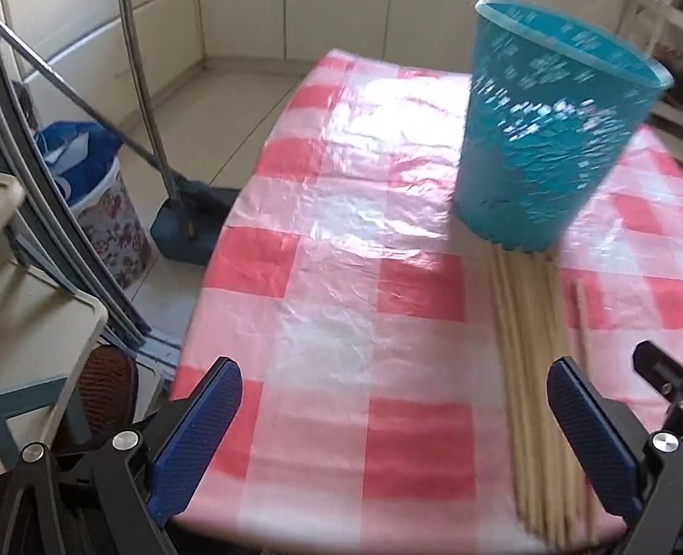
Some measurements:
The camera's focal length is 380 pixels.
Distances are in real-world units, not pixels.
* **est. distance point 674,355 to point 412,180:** 10.7 inches.
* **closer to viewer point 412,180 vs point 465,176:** Point 465,176.
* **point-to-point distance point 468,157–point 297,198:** 5.4 inches.
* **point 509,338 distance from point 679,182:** 14.9 inches.
